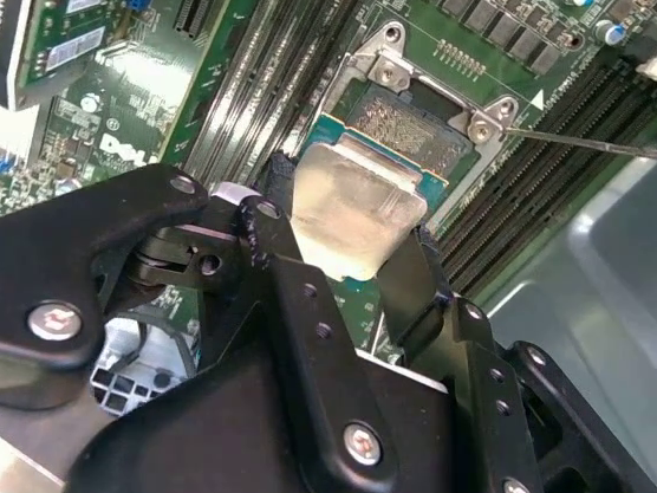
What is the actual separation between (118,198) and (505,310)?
20.3 cm

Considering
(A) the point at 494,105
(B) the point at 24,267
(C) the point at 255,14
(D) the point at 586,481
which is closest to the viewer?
(B) the point at 24,267

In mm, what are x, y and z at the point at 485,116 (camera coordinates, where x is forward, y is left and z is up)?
(188, -62, 52)

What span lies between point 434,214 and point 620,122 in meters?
0.083

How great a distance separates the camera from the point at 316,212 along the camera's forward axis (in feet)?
0.477

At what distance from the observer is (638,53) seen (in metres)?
0.162

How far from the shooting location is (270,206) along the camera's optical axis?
11.6 cm

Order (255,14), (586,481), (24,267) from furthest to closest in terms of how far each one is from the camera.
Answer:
1. (255,14)
2. (586,481)
3. (24,267)

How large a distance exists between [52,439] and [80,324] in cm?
1.4

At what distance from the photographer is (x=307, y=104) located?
18.8 centimetres

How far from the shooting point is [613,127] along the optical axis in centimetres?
19.4

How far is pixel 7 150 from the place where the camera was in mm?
196

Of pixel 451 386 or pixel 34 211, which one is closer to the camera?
pixel 34 211

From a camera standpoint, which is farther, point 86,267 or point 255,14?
point 255,14

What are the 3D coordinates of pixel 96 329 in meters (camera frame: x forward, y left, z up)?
(0.062, 0.031, -0.011)

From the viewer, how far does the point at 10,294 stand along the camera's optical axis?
0.193 feet

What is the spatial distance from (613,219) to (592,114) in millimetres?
48

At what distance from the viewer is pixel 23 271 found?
6.3 cm

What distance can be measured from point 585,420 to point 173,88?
176 millimetres

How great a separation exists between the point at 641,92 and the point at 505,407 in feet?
0.517

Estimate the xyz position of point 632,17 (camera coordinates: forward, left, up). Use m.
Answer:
(0.172, -0.111, 0.084)

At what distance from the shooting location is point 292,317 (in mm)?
78

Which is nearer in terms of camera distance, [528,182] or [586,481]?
[586,481]
